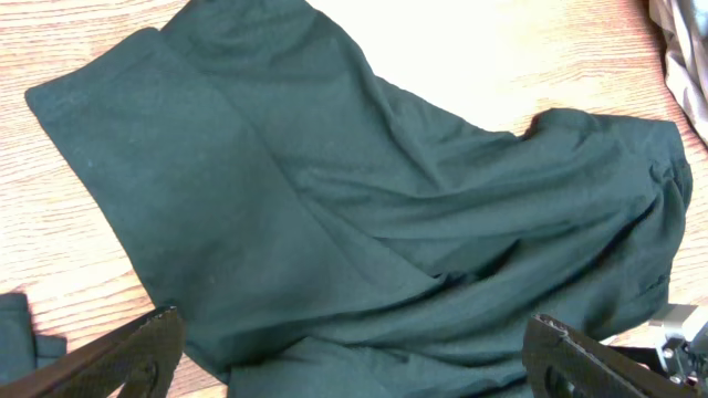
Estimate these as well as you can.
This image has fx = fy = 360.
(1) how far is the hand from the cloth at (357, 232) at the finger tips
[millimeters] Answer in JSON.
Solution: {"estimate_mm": 239}
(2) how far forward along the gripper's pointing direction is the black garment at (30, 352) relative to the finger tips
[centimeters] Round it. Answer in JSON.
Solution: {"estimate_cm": 12}
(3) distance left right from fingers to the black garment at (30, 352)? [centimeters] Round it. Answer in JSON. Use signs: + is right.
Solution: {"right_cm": -24}
